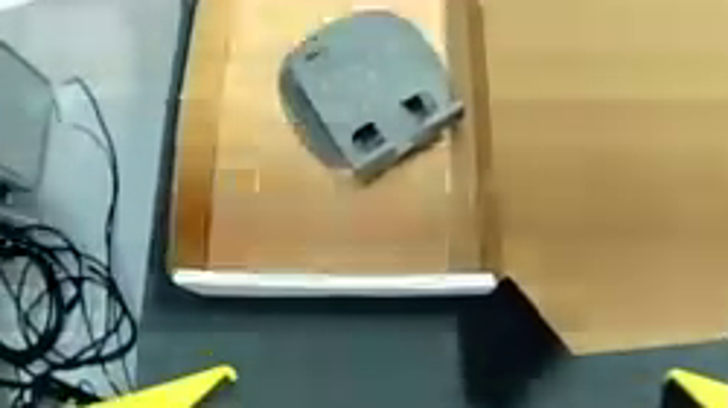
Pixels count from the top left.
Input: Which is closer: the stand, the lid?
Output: The lid
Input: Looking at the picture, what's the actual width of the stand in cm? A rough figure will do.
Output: 8 cm
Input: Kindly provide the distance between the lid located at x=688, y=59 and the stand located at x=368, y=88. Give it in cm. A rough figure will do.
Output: 16 cm
